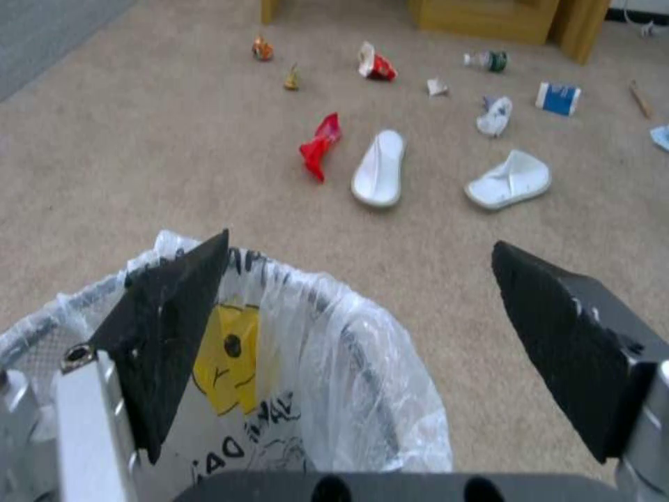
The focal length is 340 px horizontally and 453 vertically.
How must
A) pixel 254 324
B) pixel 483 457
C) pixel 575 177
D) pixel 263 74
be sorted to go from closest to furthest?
pixel 254 324
pixel 483 457
pixel 575 177
pixel 263 74

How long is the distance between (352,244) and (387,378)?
461mm

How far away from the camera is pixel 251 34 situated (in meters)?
1.277

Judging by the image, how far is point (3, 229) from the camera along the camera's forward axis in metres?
0.604

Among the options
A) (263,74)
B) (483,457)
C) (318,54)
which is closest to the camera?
(483,457)

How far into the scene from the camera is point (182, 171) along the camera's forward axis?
0.747 meters

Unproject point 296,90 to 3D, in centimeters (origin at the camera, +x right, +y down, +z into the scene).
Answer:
(-11.6, -36.9, 102.2)

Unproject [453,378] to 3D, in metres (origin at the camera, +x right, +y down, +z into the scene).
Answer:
(0.177, 0.139, 0.508)

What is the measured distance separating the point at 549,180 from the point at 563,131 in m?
0.306

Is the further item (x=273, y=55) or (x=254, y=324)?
(x=273, y=55)

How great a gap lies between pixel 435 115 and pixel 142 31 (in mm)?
1053

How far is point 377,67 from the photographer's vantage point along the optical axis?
3.582 ft

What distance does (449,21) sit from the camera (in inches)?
57.33

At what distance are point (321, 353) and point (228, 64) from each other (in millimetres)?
1054

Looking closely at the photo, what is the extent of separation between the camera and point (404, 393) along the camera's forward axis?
19.5 cm

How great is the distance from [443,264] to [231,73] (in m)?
0.803

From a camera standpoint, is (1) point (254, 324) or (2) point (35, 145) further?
(2) point (35, 145)

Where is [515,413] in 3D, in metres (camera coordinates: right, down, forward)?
(0.257, 0.170, 0.481)

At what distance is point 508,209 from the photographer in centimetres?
75.9

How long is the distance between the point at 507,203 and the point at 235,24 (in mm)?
1130

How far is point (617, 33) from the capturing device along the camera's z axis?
170.4cm

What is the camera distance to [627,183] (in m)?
0.868

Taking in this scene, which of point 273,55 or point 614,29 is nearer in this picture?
point 273,55
